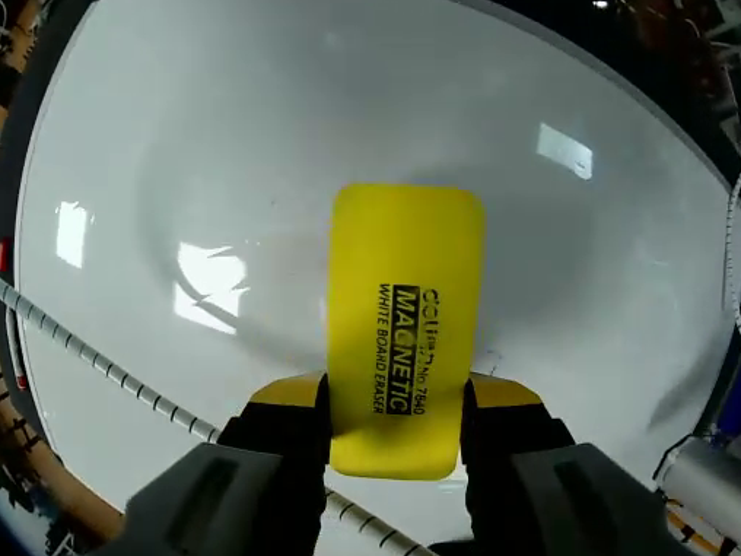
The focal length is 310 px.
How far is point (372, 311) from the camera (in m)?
0.088
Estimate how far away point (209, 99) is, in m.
0.145
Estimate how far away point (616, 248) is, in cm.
17.8
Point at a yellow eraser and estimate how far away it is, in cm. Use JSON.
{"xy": [406, 242], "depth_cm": 8.9}
